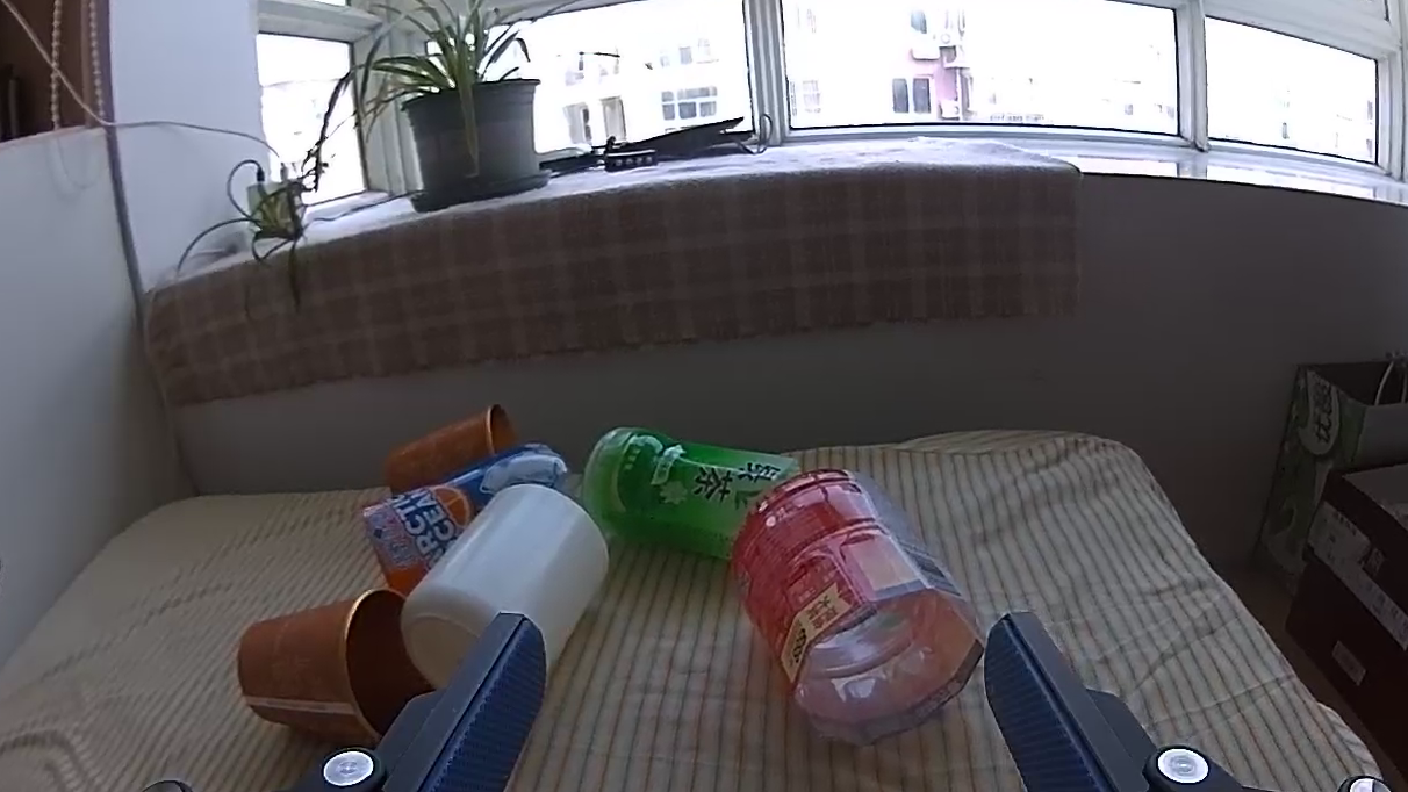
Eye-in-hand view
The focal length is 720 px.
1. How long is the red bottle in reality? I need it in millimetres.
117 millimeters
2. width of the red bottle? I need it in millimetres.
69 millimeters
